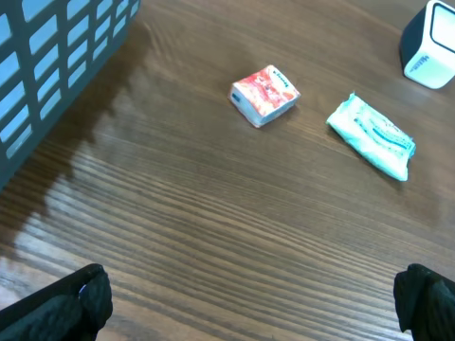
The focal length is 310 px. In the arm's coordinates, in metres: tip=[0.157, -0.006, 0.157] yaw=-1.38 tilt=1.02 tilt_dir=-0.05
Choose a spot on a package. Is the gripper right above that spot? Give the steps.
Package: at (263, 95)
Where the gripper would land: (174, 319)
Offset right in the image: about 0.065 m
Offset up in the image: about 0.232 m
Image right, in the arm's axes = (cos(yaw), sin(yaw)) = (cos(-1.38), sin(-1.38)) = (0.190, -0.982)
Image up, in the arm's axes = (-sin(yaw), cos(yaw)) = (0.982, 0.190)
Move = offset right * image right + offset up * image up = 0.065 * (0.190, -0.982) + 0.232 * (0.982, 0.190) = (0.240, -0.020) m
Target = tip + move = (0.157, -0.006) + (0.240, -0.020) = (0.397, -0.026) m
Distance to move = sqrt(0.240^2 + (-0.020)^2) = 0.241 m
Lined up (within 0.02 m)? 0.241 >= 0.02, so no
